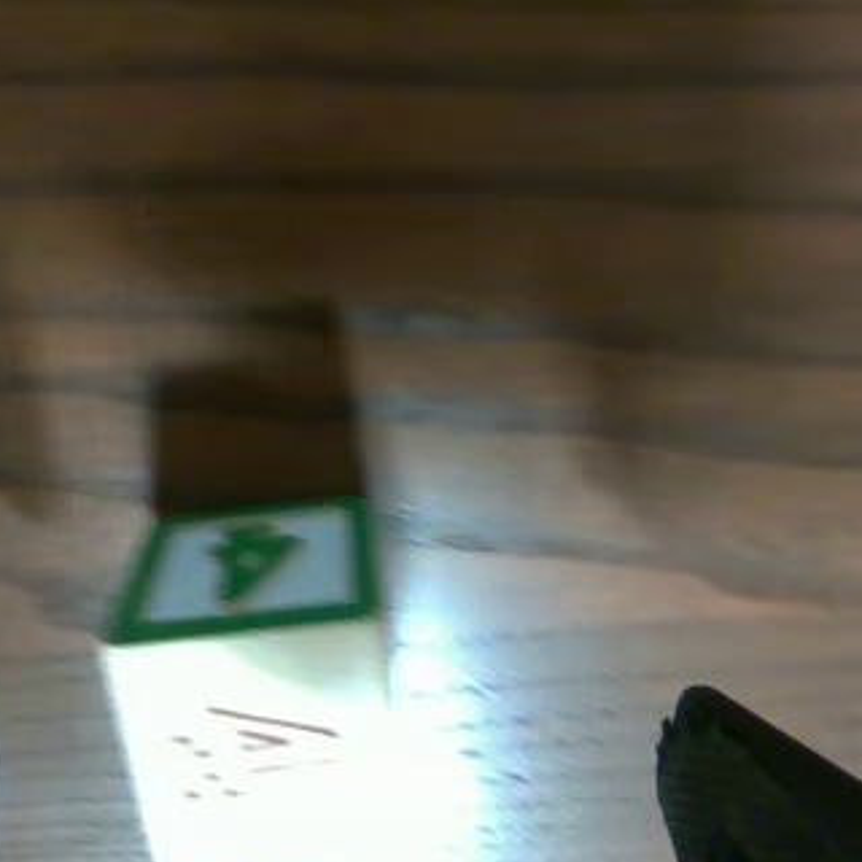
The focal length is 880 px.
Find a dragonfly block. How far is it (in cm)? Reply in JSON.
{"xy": [243, 639], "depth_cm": 8.8}
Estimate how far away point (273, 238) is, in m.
0.11
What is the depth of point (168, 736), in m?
0.09
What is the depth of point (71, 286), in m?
0.11
